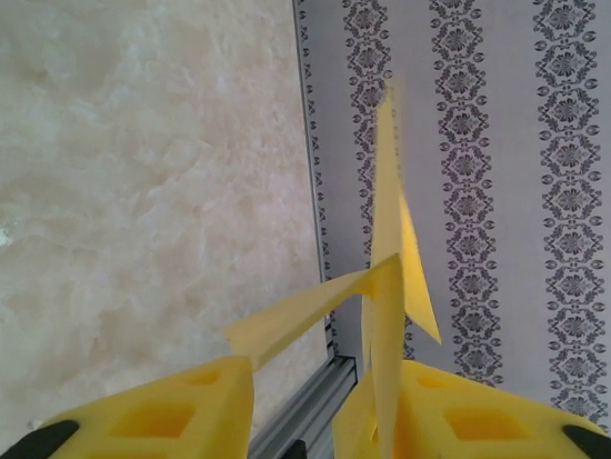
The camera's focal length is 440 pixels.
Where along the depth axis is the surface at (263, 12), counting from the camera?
approx. 52.7cm
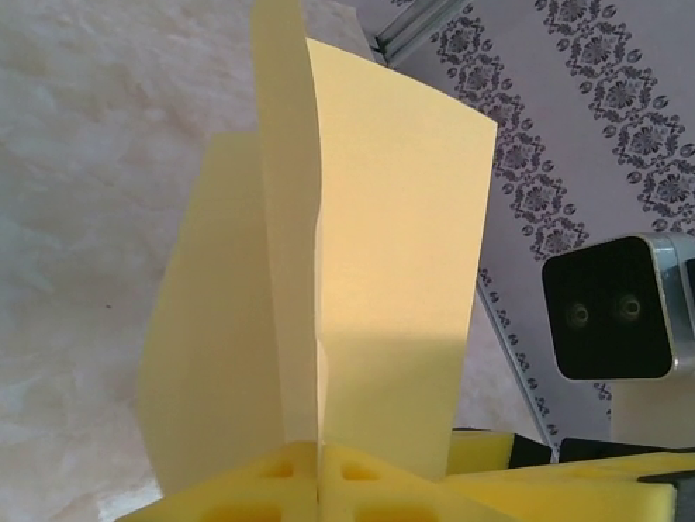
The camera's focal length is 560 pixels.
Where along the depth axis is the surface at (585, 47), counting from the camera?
approx. 65.3cm
